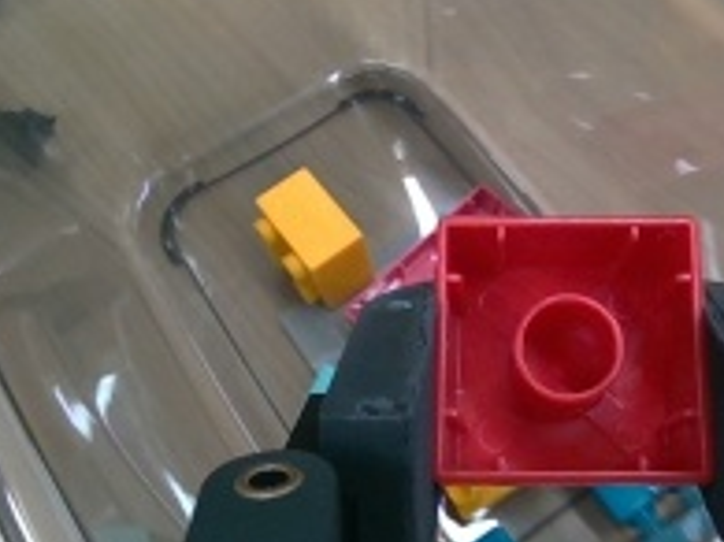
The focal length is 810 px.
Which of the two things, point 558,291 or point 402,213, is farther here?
point 402,213

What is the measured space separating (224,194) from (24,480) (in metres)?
0.180

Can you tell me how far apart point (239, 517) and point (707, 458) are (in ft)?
0.172

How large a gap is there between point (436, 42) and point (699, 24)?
14.1 cm

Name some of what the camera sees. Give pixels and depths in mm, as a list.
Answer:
- orange block (313,235): 247 mm
- red block (569,347): 100 mm

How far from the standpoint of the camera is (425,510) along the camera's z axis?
8.2 centimetres

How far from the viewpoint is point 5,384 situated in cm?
13.9

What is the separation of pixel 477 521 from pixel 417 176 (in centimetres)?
12.3

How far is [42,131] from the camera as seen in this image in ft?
0.975

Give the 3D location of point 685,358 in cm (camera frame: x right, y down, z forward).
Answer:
(3.8, 1.0, 9.1)

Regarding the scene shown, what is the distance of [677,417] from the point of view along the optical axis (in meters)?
0.089

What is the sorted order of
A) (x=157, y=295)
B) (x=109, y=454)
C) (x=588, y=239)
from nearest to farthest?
(x=588, y=239)
(x=109, y=454)
(x=157, y=295)

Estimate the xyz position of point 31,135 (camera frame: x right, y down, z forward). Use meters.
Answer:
(-0.109, -0.045, 0.296)

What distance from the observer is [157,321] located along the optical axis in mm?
285

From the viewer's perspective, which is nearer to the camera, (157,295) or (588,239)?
(588,239)

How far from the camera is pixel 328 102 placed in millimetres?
312

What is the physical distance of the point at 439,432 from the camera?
0.094 m

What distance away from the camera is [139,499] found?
0.260 m
